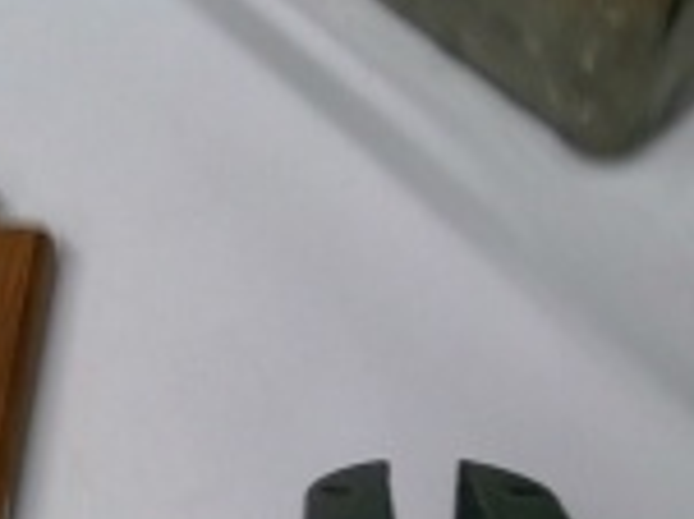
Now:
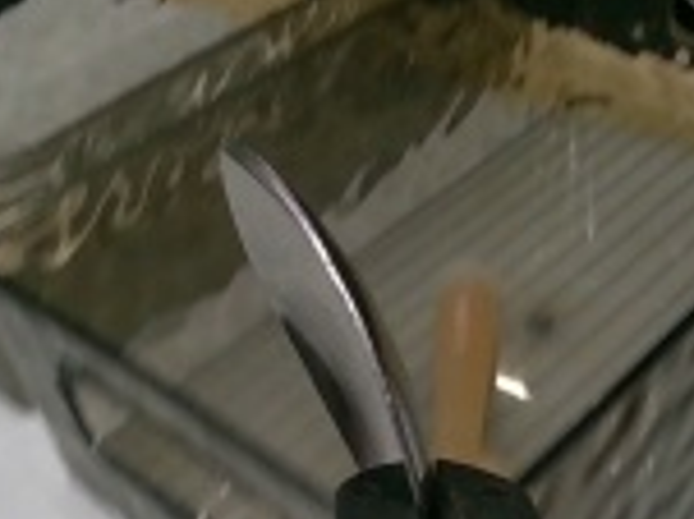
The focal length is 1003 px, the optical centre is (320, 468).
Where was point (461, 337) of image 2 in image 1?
out of view
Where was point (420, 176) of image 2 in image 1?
out of view
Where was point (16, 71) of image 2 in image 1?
out of view
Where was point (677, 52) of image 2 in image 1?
out of view
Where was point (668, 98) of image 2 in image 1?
out of view
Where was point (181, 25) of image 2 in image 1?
out of view
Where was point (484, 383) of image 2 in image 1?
out of view
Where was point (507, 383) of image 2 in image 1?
out of view
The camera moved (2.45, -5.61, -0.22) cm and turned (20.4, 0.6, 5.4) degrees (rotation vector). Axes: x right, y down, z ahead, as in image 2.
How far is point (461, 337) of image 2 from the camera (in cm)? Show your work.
Same point in image 1: out of view, so can't triangulate
Depth ≈ 28.3 cm
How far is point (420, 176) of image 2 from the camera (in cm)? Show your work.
Same point in image 1: out of view, so can't triangulate
Depth ≈ 35.0 cm
